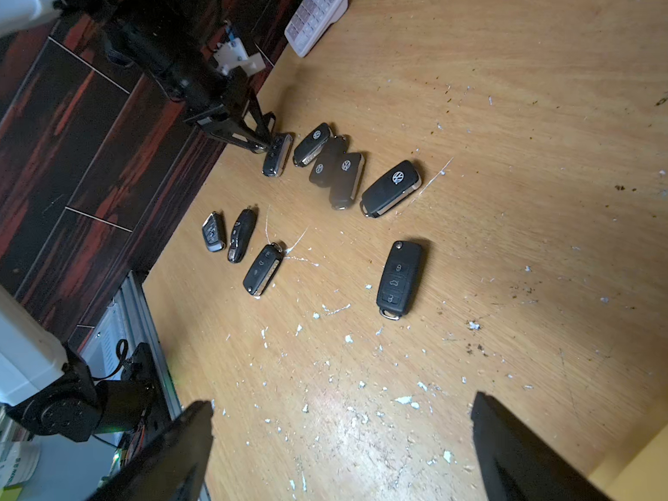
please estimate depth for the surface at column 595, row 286 About 0.19 m.
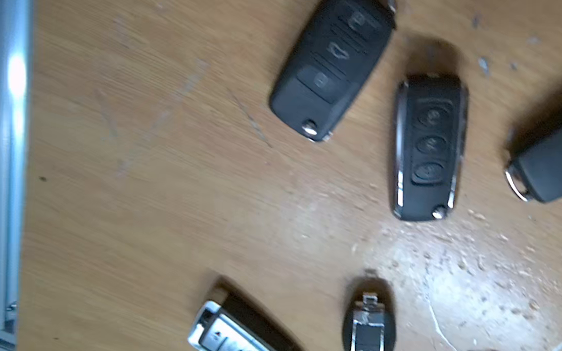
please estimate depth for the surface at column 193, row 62 About 0.18 m.
